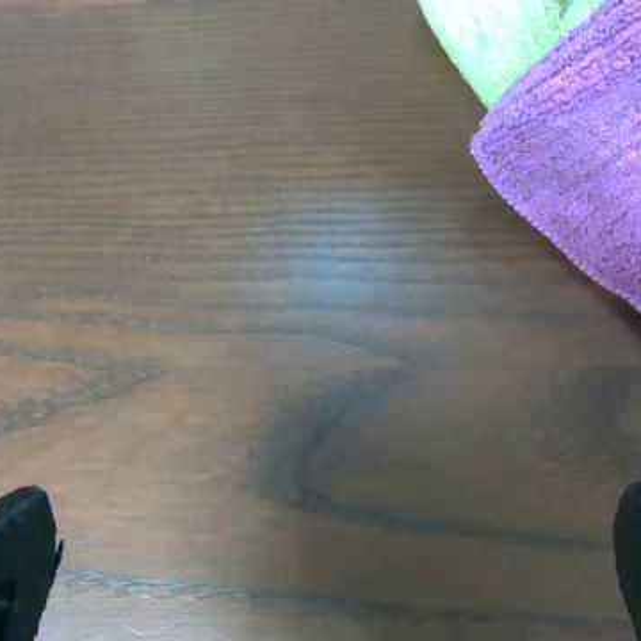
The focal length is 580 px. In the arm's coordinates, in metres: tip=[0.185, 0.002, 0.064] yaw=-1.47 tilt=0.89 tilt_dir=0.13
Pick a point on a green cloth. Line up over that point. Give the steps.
Green cloth: pixel (501, 36)
Where the gripper would land: (336, 560)
Gap right in the picture ≈ 0.060 m
Gap up in the picture ≈ 0.175 m
Picture right, in the arm's axes = (cos(yaw), sin(yaw)) = (cos(-1.47), sin(-1.47)) = (0.101, -0.995)
Picture up, in the arm's axes = (-sin(yaw), cos(yaw)) = (0.995, 0.101)
Move = gap right × picture right + gap up × picture up = 0.060 × (0.101, -0.995) + 0.175 × (0.995, 0.101) = (0.180, -0.042) m
Goal = tip + move = (0.185, 0.002) + (0.180, -0.042) = (0.365, -0.040) m
Distance to move = √(0.180² + (-0.042)²) = 0.185 m
Already lined up (within 0.02 m)? 0.185 ≥ 0.02, so no
